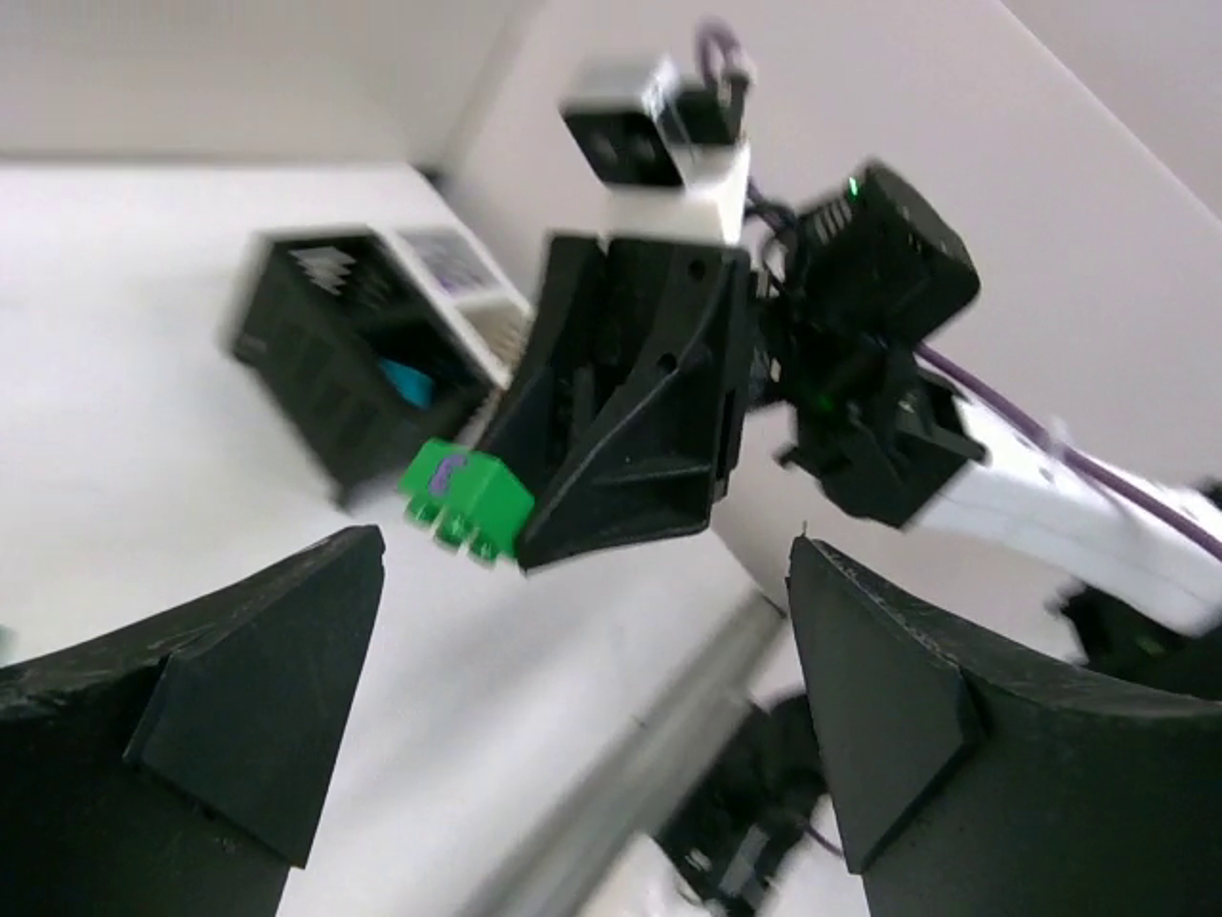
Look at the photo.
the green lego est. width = 0.039 m
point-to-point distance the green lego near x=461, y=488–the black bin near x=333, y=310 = 0.402 m
